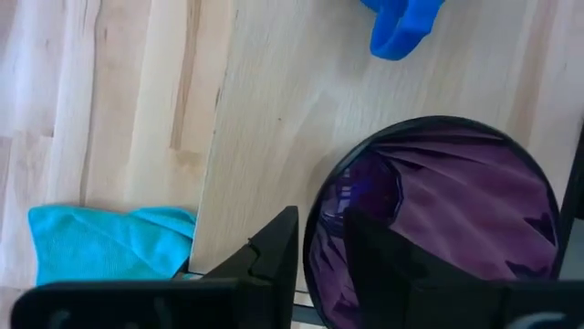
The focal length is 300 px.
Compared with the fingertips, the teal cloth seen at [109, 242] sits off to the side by 23.1 centimetres left.
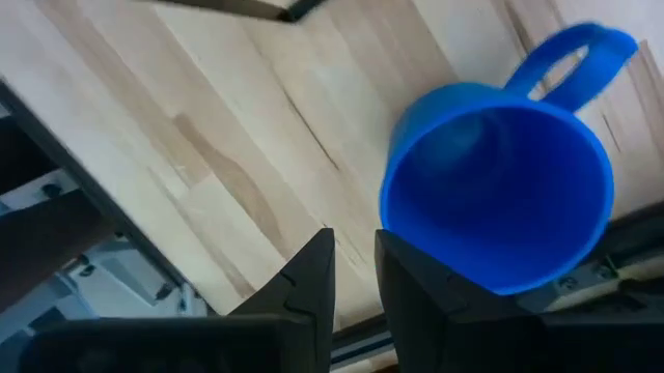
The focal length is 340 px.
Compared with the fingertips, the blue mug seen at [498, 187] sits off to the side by 8.6 centimetres right.
